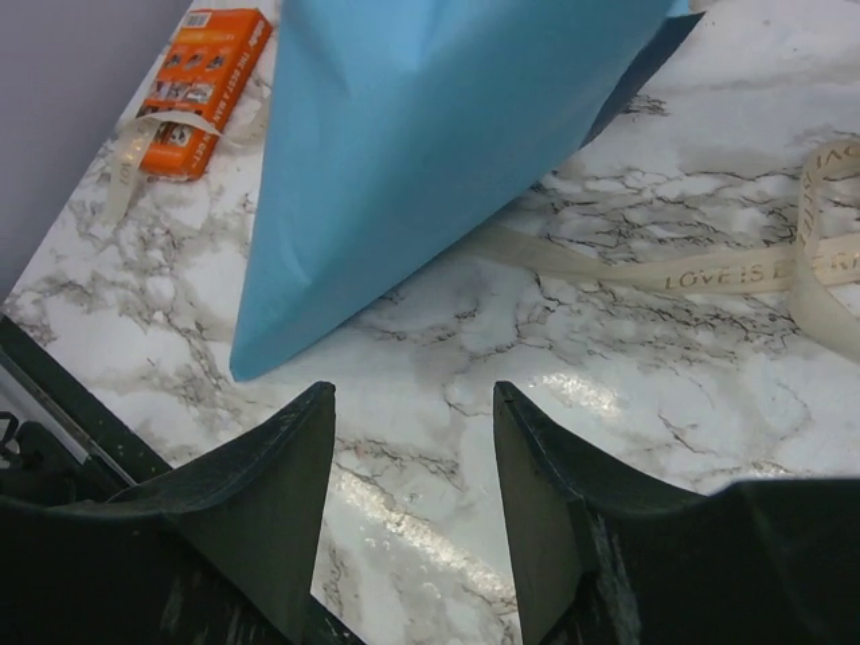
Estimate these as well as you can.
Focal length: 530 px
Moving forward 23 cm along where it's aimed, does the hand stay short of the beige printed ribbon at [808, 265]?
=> No
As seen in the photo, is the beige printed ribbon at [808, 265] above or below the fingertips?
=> In the photo, the beige printed ribbon at [808, 265] is above the fingertips.
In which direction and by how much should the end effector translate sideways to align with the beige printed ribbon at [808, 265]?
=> From here, 8.0 in right.
